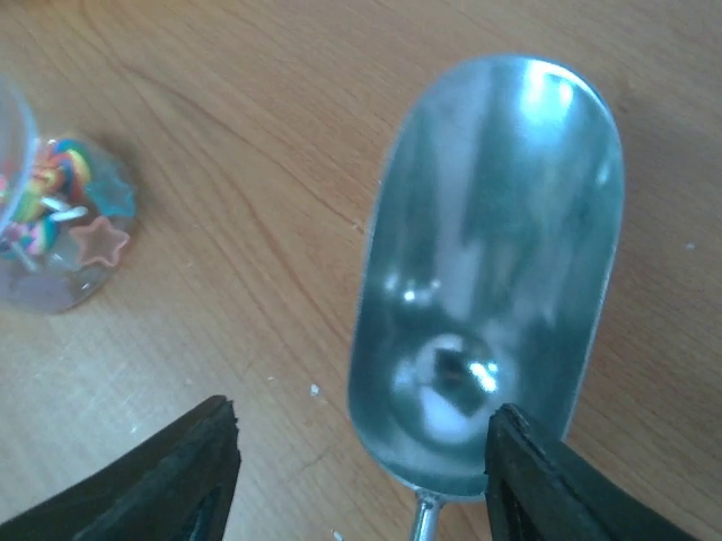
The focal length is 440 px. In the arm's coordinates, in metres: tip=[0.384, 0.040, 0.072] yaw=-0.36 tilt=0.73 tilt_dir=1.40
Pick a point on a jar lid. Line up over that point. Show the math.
Jar lid: pixel (18, 135)
Going straight down, the gripper lands at: (388, 416)
Offset right in the picture ≈ -0.118 m
Offset up in the picture ≈ 0.087 m
Picture right, in the arm's axes = (cos(yaw), sin(yaw)) = (cos(-0.36), sin(-0.36)) = (0.936, -0.352)
Picture up, in the arm's axes = (-sin(yaw), cos(yaw)) = (0.352, 0.936)
Move = offset right × picture right + offset up × picture up = -0.118 × (0.936, -0.352) + 0.087 × (0.352, 0.936) = (-0.080, 0.123) m
New position = tip + move = (0.384, 0.040) + (-0.080, 0.123) = (0.304, 0.163) m
Distance to move = √((-0.080)² + 0.123²) = 0.147 m
Lined up to begin with (within 0.02 m)? 0.147 ≥ 0.02, so no
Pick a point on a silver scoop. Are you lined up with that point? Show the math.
Silver scoop: pixel (494, 233)
Going straight down, the gripper lands at: (388, 416)
Offset right in the picture ≈ 0.034 m
Offset up in the picture ≈ 0.055 m
Picture right, in the arm's axes = (cos(yaw), sin(yaw)) = (cos(-0.36), sin(-0.36)) = (0.936, -0.352)
Picture up, in the arm's axes = (-sin(yaw), cos(yaw)) = (0.352, 0.936)
Move = offset right × picture right + offset up × picture up = 0.034 × (0.936, -0.352) + 0.055 × (0.352, 0.936) = (0.051, 0.040) m
New position = tip + move = (0.384, 0.040) + (0.051, 0.040) = (0.435, 0.080) m
Distance to move = √(0.051² + 0.040²) = 0.065 m
Lined up (within 0.02 m)? 0.065 ≥ 0.02, so no
